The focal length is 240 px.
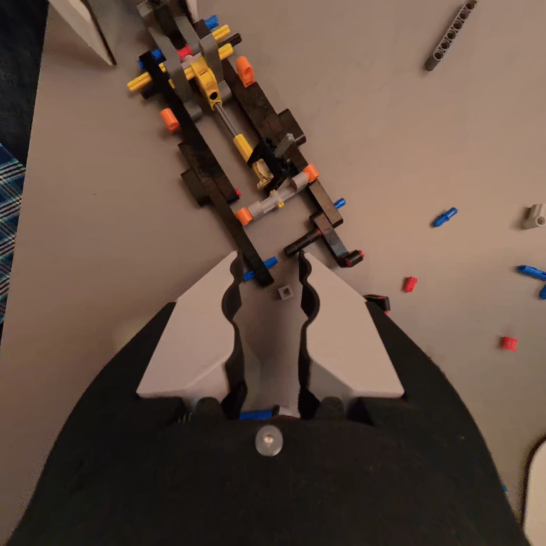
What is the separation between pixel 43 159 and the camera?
148 mm

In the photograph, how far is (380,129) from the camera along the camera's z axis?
6.46 inches

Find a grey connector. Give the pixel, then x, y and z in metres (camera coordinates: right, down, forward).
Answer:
[534, 216], at (0.178, -0.038, 0.163)

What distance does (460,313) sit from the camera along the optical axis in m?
0.165

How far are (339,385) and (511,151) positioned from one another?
21.7 cm

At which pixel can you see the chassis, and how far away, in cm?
(230, 136), 15.7 cm

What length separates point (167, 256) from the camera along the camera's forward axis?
0.502 feet

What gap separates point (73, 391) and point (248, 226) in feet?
0.494

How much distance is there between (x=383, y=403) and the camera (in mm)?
60

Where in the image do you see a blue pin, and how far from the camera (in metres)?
(443,217), 0.161 metres

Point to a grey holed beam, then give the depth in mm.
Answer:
(452,32), 160 mm

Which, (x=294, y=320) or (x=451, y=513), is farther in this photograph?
(x=294, y=320)

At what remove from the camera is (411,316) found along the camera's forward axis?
0.534ft

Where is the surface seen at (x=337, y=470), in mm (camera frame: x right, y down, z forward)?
(12, 38, 45)

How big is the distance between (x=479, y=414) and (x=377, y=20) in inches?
11.00

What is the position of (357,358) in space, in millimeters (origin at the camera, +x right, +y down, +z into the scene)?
(25, 26, 71)

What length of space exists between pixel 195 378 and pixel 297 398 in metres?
0.113

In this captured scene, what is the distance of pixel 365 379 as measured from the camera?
6.5cm

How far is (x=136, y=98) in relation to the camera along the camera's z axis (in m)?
0.153

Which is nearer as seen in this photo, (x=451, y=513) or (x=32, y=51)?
(x=451, y=513)

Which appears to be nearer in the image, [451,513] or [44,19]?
[451,513]
